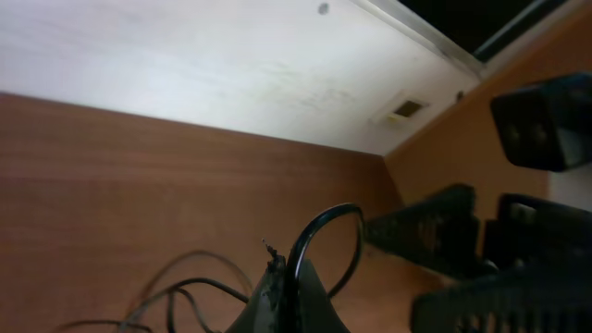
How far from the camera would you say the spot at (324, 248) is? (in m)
0.660 m
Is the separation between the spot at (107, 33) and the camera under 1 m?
yes
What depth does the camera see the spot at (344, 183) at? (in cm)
83.0 cm
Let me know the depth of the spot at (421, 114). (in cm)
85.9 cm
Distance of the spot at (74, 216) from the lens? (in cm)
41.9 cm
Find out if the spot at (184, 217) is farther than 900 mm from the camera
no
